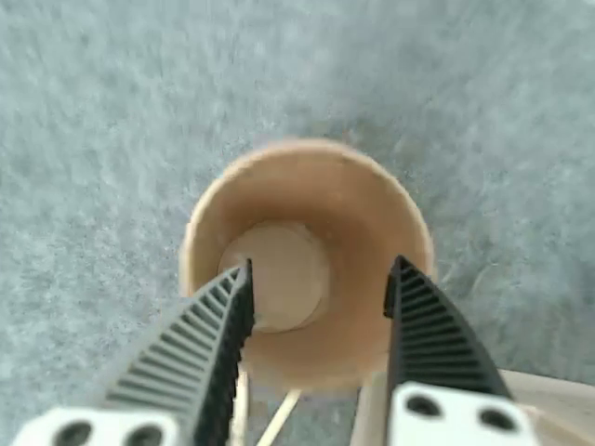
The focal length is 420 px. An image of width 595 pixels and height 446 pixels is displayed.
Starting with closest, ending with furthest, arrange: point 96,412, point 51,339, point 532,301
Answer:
point 96,412, point 51,339, point 532,301

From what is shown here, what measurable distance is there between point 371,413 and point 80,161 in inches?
7.34

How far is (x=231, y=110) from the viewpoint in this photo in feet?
0.692

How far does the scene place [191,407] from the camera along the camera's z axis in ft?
0.253

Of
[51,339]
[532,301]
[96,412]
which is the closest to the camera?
[96,412]

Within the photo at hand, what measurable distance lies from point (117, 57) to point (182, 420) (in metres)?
0.186

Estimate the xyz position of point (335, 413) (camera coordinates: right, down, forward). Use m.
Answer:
(0.020, 0.095, 0.212)

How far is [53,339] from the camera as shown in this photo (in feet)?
0.635

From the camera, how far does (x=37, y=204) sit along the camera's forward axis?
0.196m

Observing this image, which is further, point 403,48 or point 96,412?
point 403,48

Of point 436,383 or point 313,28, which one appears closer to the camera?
point 436,383

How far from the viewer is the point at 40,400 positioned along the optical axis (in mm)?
192

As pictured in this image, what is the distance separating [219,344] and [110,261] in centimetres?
12.7

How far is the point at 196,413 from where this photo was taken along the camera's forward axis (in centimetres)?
7.6

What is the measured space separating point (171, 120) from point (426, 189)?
0.136 meters

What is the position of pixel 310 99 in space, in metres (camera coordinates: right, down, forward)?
(0.008, -0.065, 0.217)

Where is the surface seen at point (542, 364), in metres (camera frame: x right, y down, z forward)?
(0.135, 0.077, 0.231)

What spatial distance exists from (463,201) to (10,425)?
24.7 cm

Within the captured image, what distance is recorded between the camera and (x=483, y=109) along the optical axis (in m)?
0.233

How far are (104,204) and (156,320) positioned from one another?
0.197 feet

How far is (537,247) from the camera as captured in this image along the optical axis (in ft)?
0.770

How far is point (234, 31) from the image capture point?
0.699 ft
